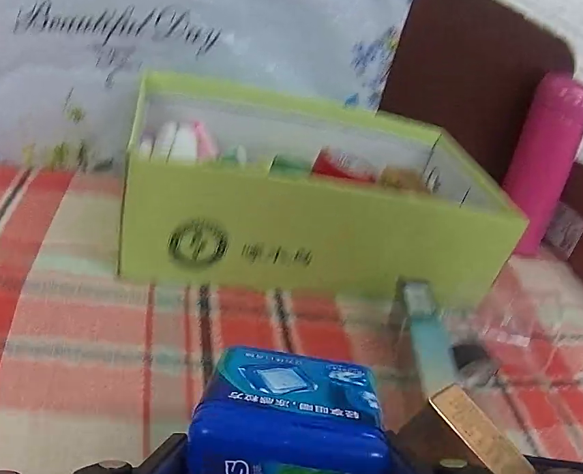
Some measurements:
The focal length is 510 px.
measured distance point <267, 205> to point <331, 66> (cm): 19.6
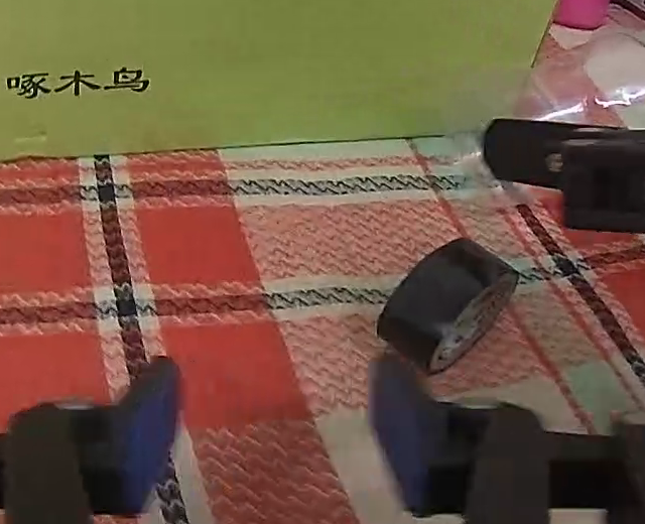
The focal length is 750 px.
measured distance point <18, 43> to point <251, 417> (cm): 12.6
